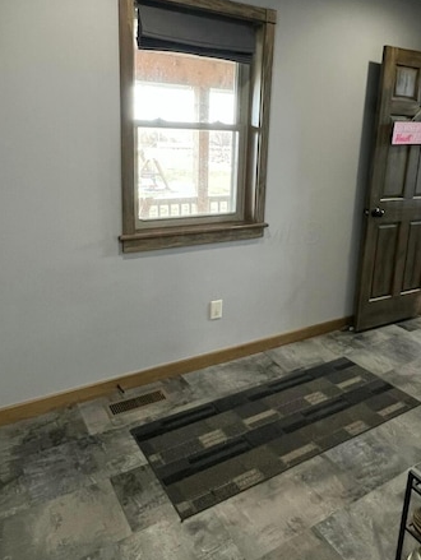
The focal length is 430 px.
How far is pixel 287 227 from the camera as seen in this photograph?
112 inches

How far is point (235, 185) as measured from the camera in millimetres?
2688

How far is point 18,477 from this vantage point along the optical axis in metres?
2.00

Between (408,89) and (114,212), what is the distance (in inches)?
88.8

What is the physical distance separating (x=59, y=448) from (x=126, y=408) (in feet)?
1.27

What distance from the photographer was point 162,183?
8.11 ft

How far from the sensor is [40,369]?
91.9 inches

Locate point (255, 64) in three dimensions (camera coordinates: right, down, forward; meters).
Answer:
(0.27, -1.30, 2.39)

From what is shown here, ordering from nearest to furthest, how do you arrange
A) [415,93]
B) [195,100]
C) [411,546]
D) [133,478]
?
1. [411,546]
2. [133,478]
3. [195,100]
4. [415,93]

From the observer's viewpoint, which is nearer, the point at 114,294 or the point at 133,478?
the point at 133,478

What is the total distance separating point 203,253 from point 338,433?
1.23 meters

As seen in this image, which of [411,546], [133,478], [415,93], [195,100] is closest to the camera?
[411,546]

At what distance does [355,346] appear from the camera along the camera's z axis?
311 cm

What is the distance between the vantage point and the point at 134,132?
2.18m

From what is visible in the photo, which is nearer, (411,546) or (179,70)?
(411,546)

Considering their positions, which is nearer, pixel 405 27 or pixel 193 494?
pixel 193 494

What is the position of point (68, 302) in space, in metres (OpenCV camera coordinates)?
(-0.73, 0.10, 2.29)

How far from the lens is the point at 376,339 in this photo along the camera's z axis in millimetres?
3218

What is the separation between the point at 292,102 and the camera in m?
2.55

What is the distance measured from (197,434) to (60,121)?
1.66 meters

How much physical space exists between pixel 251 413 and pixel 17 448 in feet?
3.76

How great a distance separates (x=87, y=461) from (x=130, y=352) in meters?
0.64

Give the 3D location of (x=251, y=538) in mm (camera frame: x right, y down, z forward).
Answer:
(165, 949, 1706)
